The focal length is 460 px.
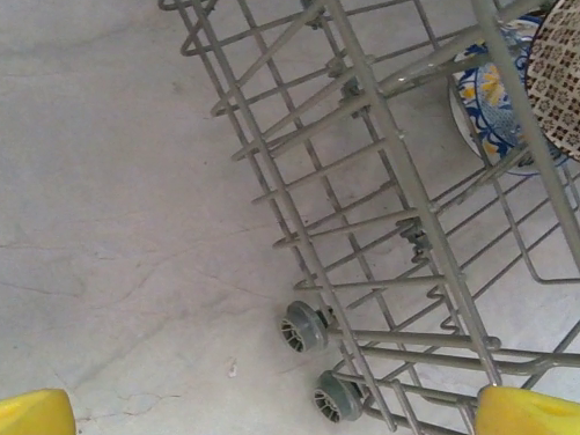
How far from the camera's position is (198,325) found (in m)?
0.277

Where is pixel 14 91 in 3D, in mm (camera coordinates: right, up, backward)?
(-155, 71, -251)

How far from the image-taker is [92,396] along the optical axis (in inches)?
9.42

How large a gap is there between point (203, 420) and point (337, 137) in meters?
0.228

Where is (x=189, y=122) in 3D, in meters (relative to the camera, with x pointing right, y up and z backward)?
(-0.067, 0.063, -0.302)

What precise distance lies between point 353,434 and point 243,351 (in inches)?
4.15

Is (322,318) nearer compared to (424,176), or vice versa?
(322,318)

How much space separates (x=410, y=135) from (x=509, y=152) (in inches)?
3.18

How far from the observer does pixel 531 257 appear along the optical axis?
460mm

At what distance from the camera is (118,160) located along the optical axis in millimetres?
273

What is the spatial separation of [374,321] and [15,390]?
24.0cm

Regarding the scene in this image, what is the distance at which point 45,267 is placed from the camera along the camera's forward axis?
0.241 metres

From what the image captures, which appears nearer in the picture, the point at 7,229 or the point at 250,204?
the point at 7,229

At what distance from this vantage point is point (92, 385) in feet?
0.788

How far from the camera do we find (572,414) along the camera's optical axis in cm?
7.6

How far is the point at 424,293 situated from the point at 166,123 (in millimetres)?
243

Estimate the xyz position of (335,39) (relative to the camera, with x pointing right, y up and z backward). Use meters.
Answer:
(0.037, 0.144, -0.379)

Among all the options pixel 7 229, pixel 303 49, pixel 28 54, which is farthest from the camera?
pixel 303 49

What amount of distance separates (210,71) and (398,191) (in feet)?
0.581

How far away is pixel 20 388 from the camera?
0.223 m

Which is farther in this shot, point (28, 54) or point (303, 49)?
point (303, 49)

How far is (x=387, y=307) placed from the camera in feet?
1.162

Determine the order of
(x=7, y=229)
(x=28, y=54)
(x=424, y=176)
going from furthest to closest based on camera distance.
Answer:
1. (x=424, y=176)
2. (x=28, y=54)
3. (x=7, y=229)
